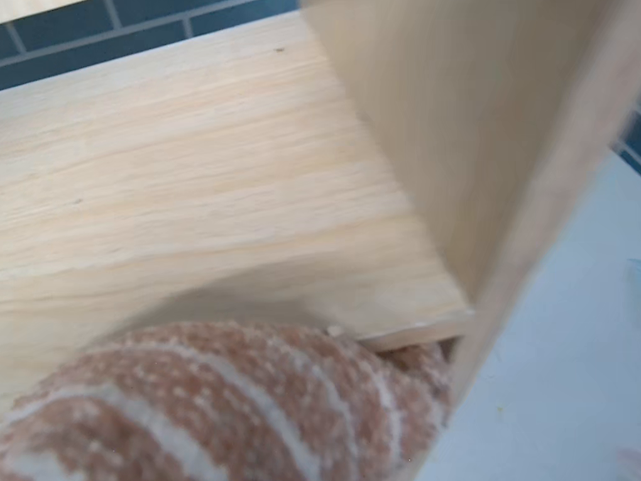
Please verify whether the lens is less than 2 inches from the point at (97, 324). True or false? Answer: False
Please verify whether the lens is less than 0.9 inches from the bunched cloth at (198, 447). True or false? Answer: False
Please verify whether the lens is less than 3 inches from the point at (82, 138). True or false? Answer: False
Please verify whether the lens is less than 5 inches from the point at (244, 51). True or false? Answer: False
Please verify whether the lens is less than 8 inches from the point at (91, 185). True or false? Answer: True
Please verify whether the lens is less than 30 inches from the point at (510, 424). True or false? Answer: True
